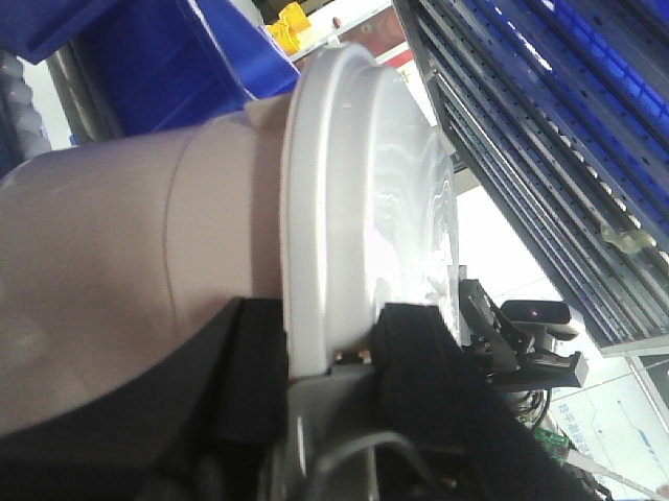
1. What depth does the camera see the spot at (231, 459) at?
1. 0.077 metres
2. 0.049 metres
1. 0.077 metres
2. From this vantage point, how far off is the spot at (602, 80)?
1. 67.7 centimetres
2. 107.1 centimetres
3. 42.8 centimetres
1. 67.7 centimetres
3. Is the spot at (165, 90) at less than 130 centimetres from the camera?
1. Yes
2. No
1. Yes
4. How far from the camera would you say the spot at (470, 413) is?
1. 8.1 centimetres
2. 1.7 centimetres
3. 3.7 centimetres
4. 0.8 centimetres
1. 8.1 centimetres
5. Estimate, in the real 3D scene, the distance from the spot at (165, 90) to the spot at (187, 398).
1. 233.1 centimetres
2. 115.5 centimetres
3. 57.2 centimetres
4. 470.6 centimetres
3. 57.2 centimetres
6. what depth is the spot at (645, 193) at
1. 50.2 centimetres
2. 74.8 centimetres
2. 74.8 centimetres
